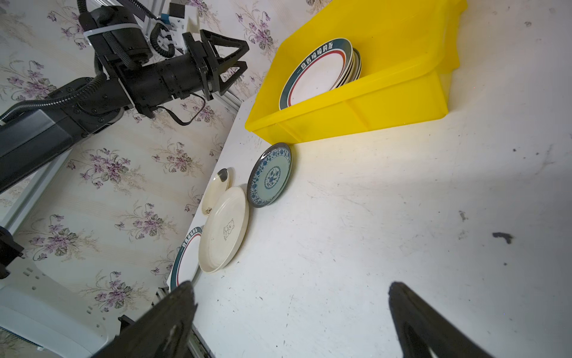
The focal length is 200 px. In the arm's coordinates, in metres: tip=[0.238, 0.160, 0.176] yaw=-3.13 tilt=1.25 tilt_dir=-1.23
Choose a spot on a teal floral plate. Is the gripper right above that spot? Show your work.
Teal floral plate: at (271, 172)
Going straight down, the gripper lands at: (408, 315)
Error right in the image ≈ -0.207 m
Error up in the image ≈ 0.276 m
Image right, in the arm's axes = (cos(yaw), sin(yaw)) = (cos(-3.13), sin(-3.13)) = (-1.000, -0.012)
Image up, in the arm's axes = (-sin(yaw), cos(yaw)) = (0.012, -1.000)
Move = error right · image right + error up · image up = -0.207 · (-1.000, -0.012) + 0.276 · (0.012, -1.000) = (0.210, -0.274) m
New position = tip + move = (0.238, 0.160) + (0.210, -0.274) = (0.448, -0.114) m
Distance to move = √(0.210² + (-0.274)²) = 0.345 m
Lined up (within 0.02 m)? 0.345 ≥ 0.02, so no
